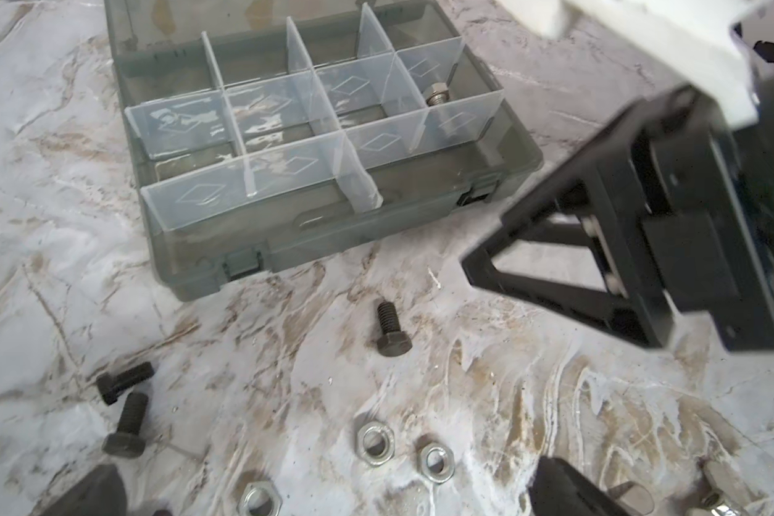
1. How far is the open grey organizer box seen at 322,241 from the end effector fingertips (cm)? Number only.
20.4
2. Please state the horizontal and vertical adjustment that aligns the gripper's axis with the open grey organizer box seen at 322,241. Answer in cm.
left 0.6 / down 4.0
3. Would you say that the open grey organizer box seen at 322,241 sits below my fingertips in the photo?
no
